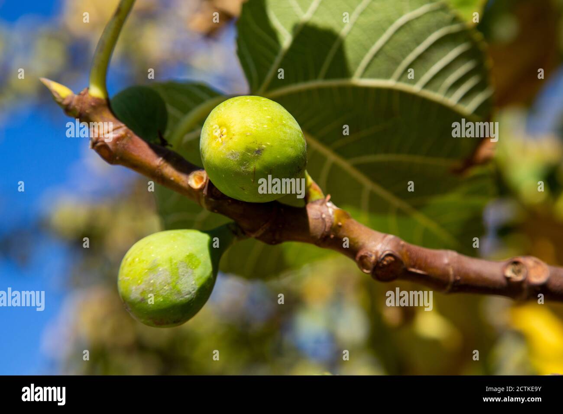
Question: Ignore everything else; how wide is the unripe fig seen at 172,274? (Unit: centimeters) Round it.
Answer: 3

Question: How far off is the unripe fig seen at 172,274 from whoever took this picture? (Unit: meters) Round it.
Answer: 0.28

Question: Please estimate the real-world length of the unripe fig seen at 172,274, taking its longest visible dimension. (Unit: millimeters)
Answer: 47

